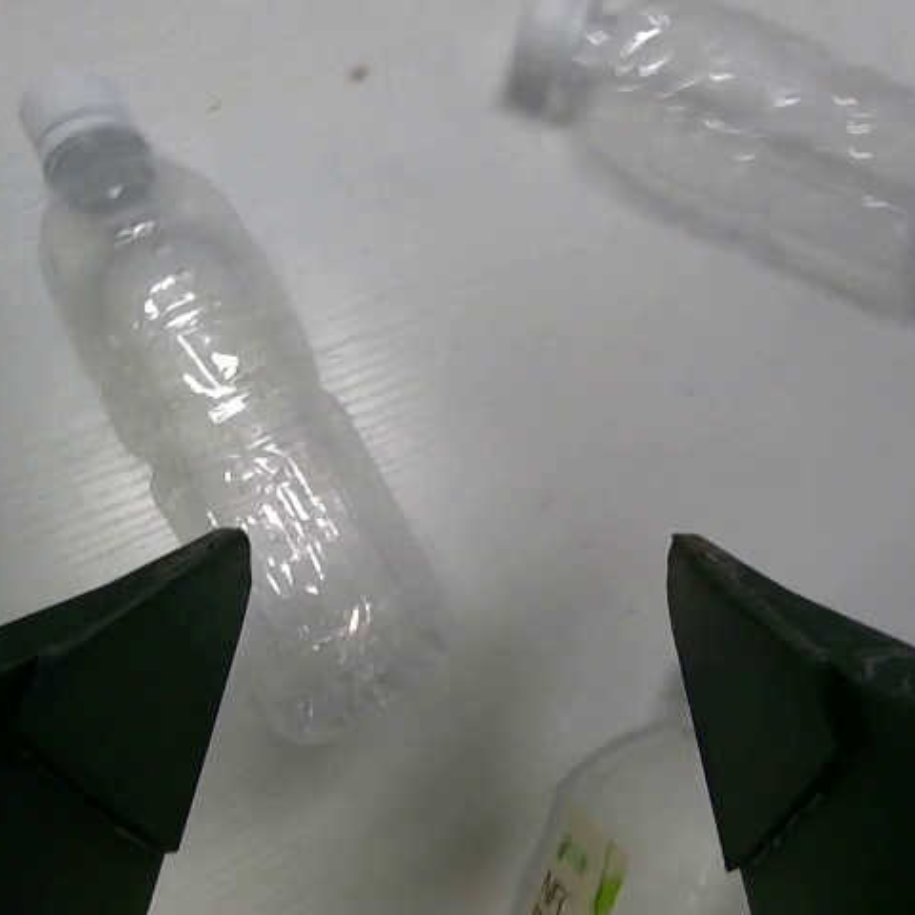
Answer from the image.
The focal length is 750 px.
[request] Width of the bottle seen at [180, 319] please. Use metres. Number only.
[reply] 0.071
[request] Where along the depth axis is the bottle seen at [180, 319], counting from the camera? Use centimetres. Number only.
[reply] 25.9
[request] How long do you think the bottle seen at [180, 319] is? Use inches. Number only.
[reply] 9.8
